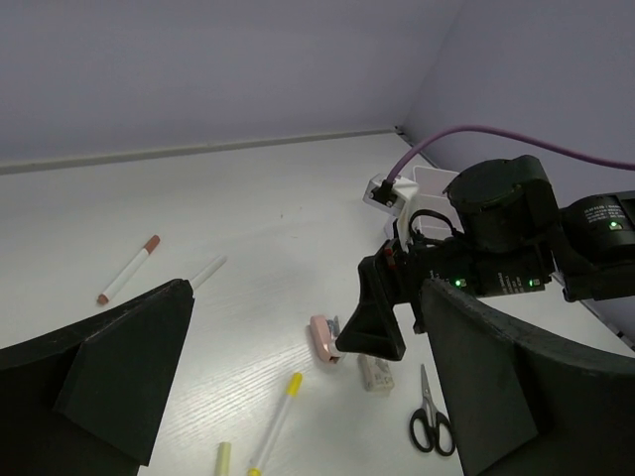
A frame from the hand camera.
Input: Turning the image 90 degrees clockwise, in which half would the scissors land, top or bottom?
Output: Bottom.
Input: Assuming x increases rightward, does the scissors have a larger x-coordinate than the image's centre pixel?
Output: Yes.
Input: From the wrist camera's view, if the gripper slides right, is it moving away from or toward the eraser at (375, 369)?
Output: Toward.
